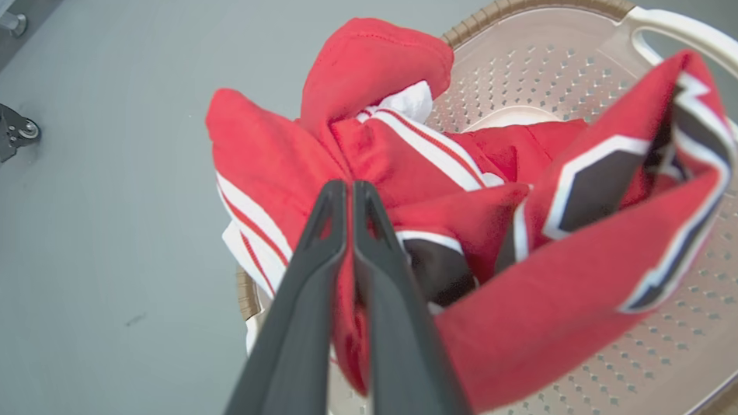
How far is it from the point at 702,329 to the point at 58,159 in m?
0.688

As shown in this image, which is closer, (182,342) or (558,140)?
(558,140)

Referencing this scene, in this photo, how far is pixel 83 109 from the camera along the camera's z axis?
0.478 m

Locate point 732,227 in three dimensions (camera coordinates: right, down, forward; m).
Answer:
(0.227, 0.012, 0.247)

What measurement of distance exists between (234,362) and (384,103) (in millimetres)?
370

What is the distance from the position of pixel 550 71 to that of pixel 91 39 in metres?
0.584

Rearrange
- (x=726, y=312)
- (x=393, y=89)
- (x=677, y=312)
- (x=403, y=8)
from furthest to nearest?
(x=403, y=8)
(x=677, y=312)
(x=726, y=312)
(x=393, y=89)

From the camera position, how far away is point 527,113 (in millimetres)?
329

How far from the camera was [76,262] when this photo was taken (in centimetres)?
46.8

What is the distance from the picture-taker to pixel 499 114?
33.4 centimetres

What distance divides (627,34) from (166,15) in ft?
1.660

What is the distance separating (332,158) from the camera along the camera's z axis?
12.8 cm

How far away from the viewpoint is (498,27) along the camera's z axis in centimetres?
23.2

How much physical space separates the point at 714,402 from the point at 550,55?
216mm

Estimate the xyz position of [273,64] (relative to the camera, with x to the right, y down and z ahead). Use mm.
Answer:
(-112, -168, 423)

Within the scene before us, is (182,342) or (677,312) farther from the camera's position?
(182,342)

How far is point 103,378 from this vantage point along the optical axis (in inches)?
17.80

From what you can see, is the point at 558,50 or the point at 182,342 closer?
the point at 558,50

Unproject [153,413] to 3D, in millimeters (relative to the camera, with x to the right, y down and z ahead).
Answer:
(-250, 240, 436)

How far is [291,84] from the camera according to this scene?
0.416m

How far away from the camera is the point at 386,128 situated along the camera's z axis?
0.144 metres

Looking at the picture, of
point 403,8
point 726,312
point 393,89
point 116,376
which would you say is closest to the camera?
point 393,89

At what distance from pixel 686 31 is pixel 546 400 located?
0.244 m
